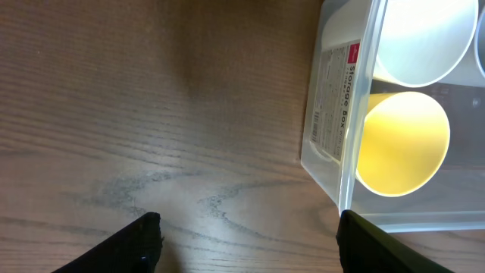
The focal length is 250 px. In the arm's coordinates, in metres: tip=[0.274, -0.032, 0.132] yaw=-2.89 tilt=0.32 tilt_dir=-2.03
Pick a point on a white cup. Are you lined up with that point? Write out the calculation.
White cup: at (467, 75)
Spot straight below the gripper: (211, 139)
Gap right in the picture ~ 0.281 m
Gap up in the picture ~ 0.063 m
Picture right, in the arm's axes = (cos(yaw), sin(yaw)) = (cos(-2.89), sin(-2.89)) = (-0.969, -0.249)
Picture up, in the arm's axes = (-sin(yaw), cos(yaw)) = (0.249, -0.969)
Move = gap right * picture right + gap up * picture up = 0.281 * (-0.969, -0.249) + 0.063 * (0.249, -0.969) = (-0.257, -0.131) m
Goal = tip + move = (0.274, -0.032) + (-0.257, -0.131) = (0.017, -0.163) m
Distance to move = sqrt((-0.257)**2 + (-0.131)**2) = 0.288 m
Lined up (within 0.02 m)? 0.288 >= 0.02, so no
